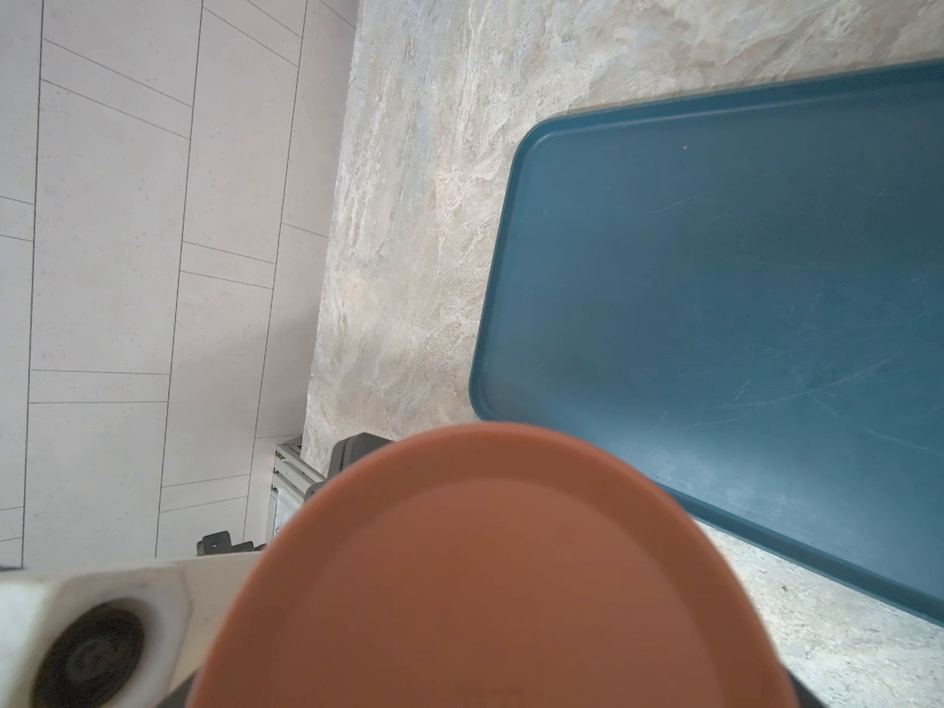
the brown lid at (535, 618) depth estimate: 7cm
